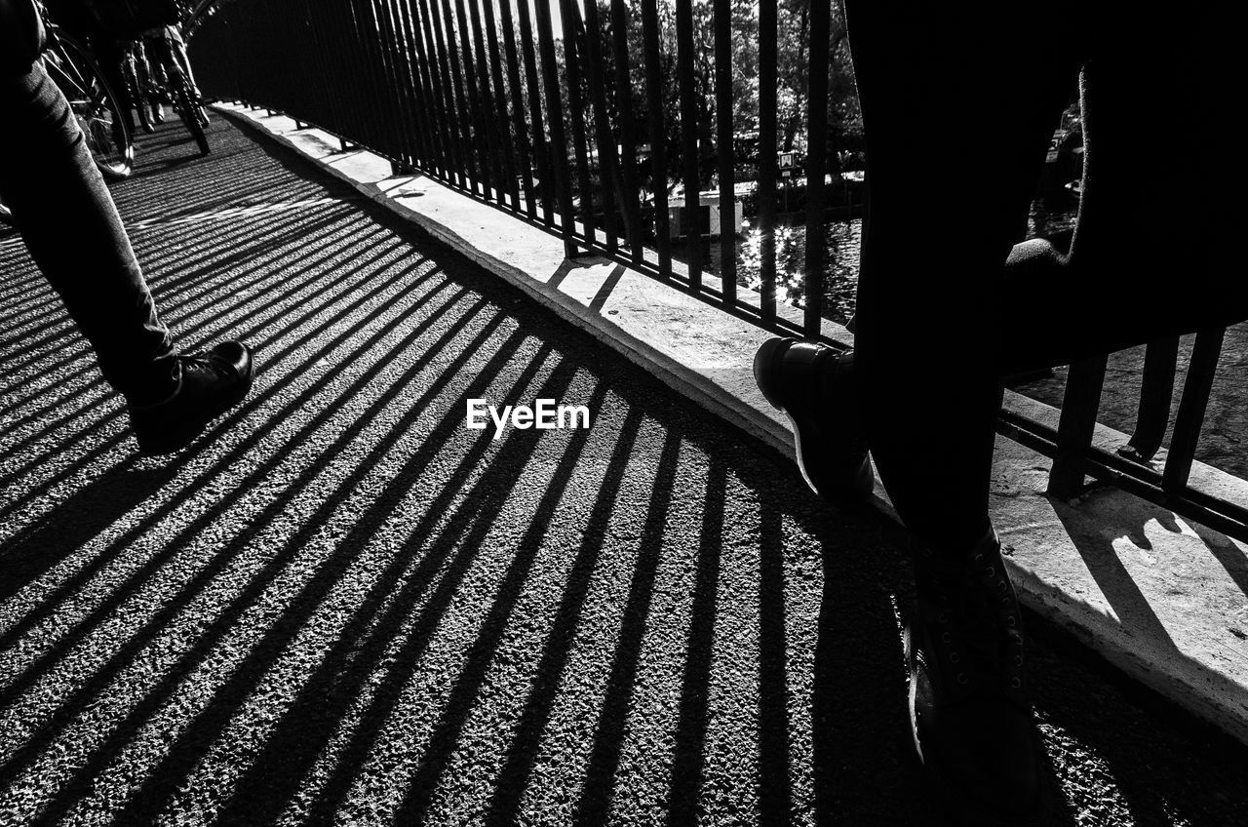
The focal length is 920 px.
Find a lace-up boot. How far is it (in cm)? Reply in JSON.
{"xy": [195, 397], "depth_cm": 149.3}
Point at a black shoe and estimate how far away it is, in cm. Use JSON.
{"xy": [819, 413], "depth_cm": 123.2}
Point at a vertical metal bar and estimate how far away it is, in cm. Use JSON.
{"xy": [1192, 408], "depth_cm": 112.3}
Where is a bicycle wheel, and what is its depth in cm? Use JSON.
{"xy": [93, 105], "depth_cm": 416.0}
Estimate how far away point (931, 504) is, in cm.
89.3
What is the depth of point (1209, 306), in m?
0.882
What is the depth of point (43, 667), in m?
1.092
